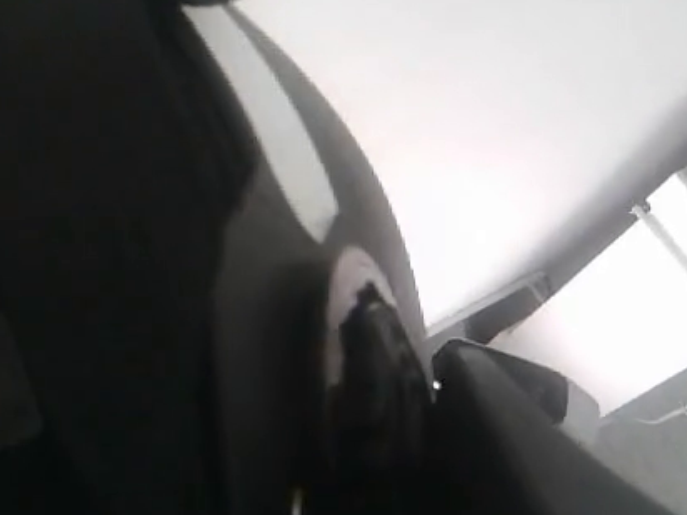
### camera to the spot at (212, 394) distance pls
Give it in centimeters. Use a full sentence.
Measured from the camera, the spot at (212, 394) is 8.9 cm away.

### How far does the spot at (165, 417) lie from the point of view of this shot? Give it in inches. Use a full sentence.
From the lens, the spot at (165, 417) is about 3.4 in away.

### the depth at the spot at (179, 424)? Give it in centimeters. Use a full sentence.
In camera coordinates, the spot at (179, 424) has a depth of 8.7 cm.

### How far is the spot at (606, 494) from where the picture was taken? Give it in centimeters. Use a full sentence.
The spot at (606, 494) sits 8.0 cm from the camera.

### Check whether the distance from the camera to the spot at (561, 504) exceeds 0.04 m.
yep

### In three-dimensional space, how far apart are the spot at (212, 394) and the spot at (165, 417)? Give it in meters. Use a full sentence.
Taking depth into account, the spot at (212, 394) and the spot at (165, 417) are 0.006 m apart.

